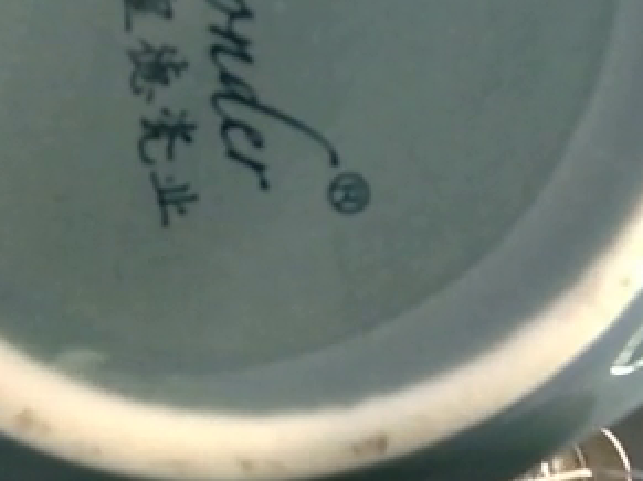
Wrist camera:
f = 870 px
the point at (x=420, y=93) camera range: 7 cm.
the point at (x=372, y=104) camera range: 7 cm.
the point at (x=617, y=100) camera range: 7 cm.
